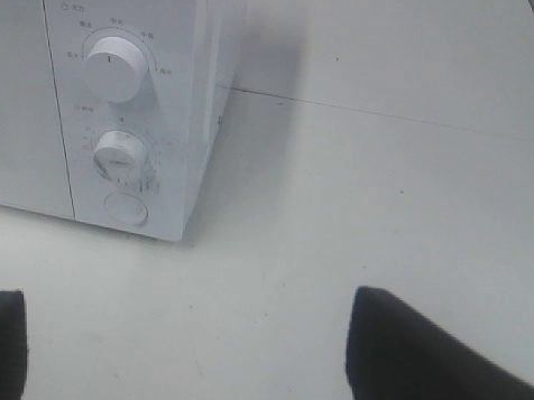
**Find the real distance, not the image one, between the microwave @ <47, 75> and the round button @ <114, 65>.
[A] 30 mm
[B] 62 mm**
B

**49 mm wide hole, the round button @ <114, 65> pass or not
[A] Yes
[B] No**
A

**Depth reading at the round button @ <114, 65>?
[A] 92 mm
[B] 333 mm
[C] 175 mm**
B

